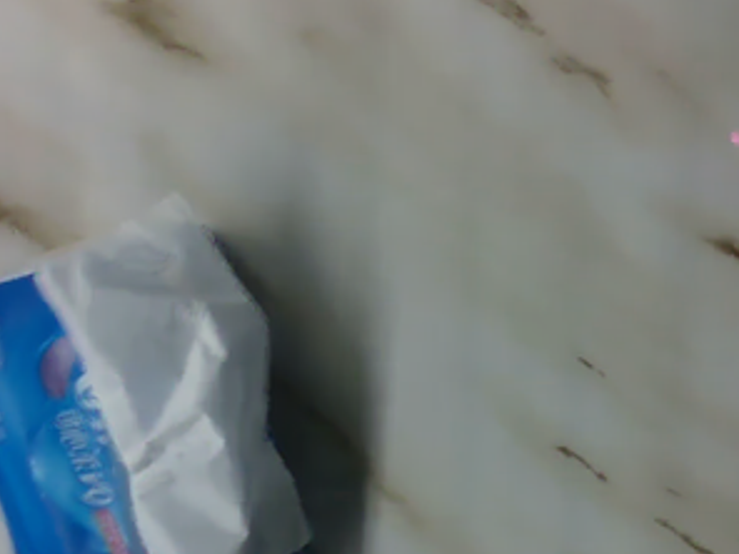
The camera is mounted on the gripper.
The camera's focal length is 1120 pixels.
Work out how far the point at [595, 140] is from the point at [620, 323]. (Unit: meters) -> 0.068 meters
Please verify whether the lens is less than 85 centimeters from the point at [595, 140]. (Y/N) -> Y
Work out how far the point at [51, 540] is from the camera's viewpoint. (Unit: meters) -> 0.366 meters
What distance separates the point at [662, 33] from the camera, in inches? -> 16.5 inches
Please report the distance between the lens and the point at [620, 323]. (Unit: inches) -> 16.3 inches
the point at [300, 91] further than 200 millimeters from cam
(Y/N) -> Y
